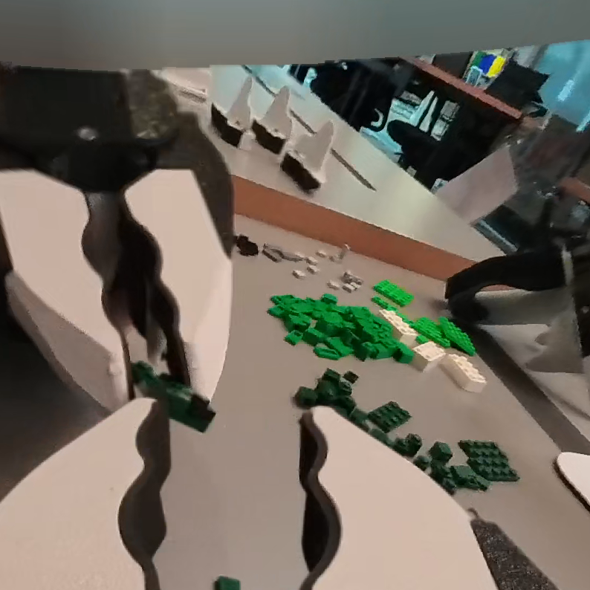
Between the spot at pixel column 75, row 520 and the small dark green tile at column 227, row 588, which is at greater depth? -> the small dark green tile at column 227, row 588
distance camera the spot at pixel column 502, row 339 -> 23.4 inches
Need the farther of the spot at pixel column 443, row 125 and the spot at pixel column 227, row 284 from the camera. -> the spot at pixel column 443, row 125
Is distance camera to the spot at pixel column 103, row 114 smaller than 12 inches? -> yep
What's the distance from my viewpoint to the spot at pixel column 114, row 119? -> 8.8 inches
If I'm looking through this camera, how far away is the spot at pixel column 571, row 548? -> 12.6 inches
